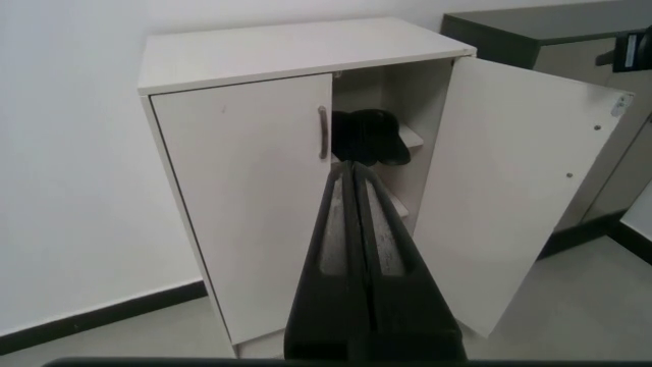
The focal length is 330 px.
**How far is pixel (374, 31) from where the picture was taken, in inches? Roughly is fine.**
24 inches.

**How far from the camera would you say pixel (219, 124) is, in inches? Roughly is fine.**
17 inches.

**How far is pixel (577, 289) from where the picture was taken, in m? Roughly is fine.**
1.13 metres.

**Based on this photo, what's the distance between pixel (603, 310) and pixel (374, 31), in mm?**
1159 millimetres.

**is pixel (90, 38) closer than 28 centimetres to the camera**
No.

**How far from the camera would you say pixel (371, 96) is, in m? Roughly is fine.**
0.82 metres.

